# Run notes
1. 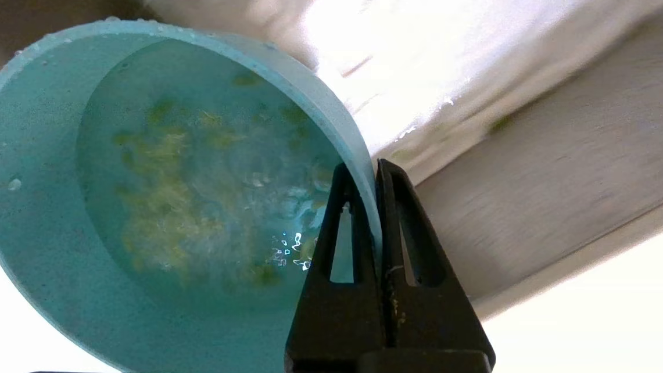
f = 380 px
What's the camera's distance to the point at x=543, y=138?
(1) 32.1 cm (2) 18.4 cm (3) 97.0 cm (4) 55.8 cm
(1)
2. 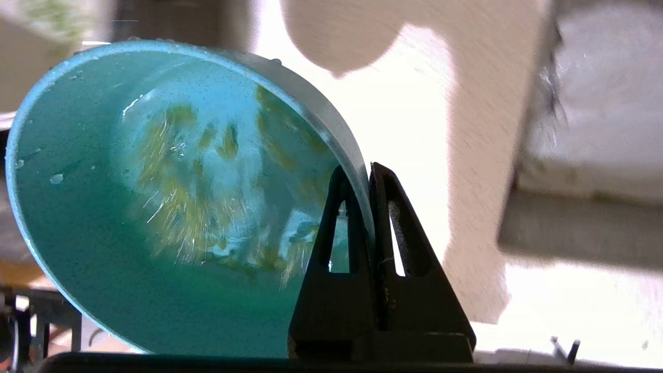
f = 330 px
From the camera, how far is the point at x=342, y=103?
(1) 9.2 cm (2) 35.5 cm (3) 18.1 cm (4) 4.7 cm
(2)
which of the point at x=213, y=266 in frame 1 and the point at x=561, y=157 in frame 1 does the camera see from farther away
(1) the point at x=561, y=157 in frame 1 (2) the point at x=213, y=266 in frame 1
(1)
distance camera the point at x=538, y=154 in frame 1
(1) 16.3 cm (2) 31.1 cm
(2)
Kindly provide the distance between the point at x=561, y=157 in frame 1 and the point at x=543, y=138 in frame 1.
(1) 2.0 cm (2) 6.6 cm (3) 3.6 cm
(3)
